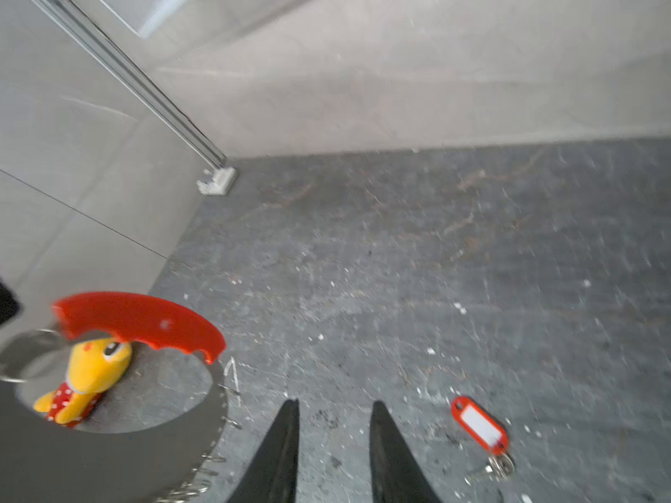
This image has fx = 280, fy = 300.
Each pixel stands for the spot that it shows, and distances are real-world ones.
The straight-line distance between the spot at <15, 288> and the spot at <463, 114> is 82.6 cm.
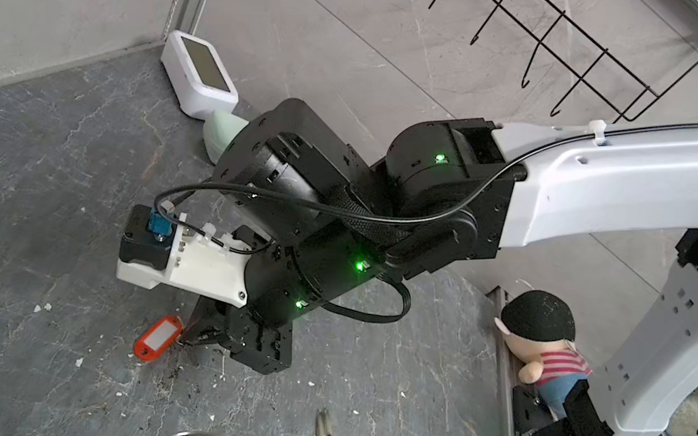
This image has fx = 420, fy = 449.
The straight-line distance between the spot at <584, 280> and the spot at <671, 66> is 33.7 cm.
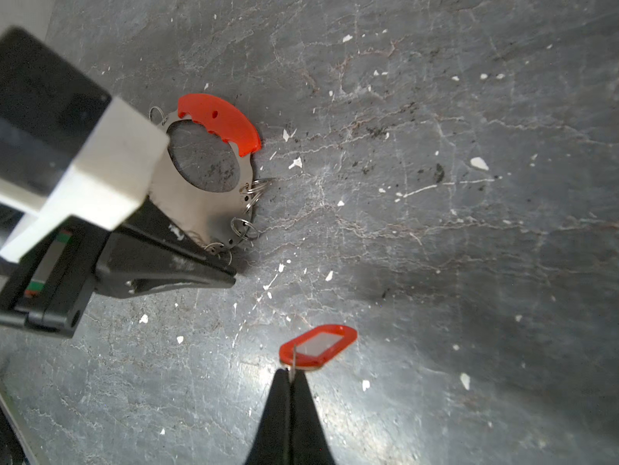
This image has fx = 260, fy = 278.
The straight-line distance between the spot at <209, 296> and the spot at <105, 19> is 42.0 cm.
